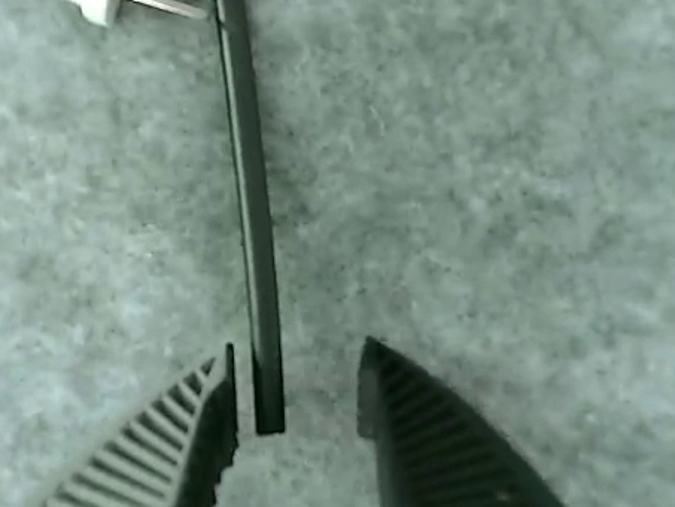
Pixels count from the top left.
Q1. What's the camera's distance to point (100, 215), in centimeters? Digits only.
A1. 10.8

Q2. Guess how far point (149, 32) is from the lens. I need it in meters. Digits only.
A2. 0.099

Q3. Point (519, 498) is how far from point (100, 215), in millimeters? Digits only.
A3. 74

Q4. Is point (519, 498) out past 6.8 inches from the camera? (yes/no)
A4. no

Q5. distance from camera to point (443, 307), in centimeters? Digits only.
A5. 11.9

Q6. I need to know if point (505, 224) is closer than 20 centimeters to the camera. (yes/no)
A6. yes

